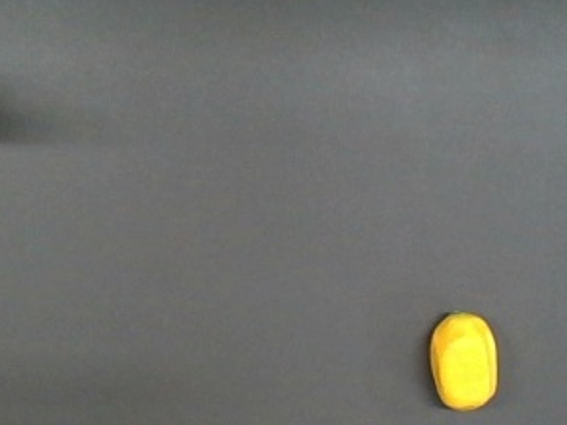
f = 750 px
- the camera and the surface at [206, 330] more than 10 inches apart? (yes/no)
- yes
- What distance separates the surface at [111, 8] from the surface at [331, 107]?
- about 7.4 inches
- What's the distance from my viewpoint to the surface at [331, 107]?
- about 24.0 inches
